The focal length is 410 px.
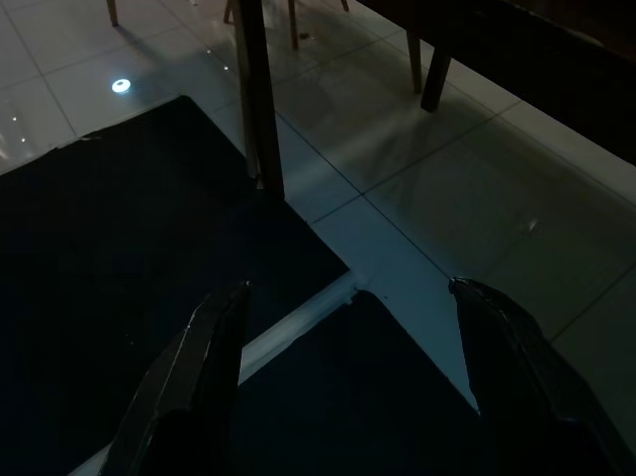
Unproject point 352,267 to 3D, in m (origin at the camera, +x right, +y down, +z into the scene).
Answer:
(0.085, 0.072, 1.020)

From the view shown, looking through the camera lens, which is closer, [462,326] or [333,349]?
[462,326]

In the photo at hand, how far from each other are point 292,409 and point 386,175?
686 millimetres

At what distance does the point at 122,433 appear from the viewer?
6.5 centimetres

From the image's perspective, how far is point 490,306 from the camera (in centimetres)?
8.9

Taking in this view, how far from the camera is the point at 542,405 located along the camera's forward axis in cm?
7.0

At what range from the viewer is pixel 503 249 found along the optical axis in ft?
3.449

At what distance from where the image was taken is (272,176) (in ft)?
3.459

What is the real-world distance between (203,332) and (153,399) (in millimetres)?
16

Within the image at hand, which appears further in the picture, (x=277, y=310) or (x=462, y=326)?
(x=277, y=310)

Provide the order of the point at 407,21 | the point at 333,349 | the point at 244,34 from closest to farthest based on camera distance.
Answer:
the point at 407,21 → the point at 244,34 → the point at 333,349

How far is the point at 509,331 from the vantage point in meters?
0.083

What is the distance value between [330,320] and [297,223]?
0.284 metres

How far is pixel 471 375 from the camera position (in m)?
0.104

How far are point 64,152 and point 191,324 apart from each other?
54.47 inches

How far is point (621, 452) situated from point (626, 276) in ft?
3.880

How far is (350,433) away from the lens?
808 millimetres

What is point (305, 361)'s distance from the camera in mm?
887

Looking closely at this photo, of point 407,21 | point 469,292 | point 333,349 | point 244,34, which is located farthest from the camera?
point 333,349

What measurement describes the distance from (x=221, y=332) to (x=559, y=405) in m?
0.062

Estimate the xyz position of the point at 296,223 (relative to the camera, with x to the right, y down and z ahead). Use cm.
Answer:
(-5.7, -3.8, 108.9)

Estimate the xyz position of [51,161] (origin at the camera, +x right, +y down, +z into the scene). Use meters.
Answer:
(-0.789, -0.227, 1.202)
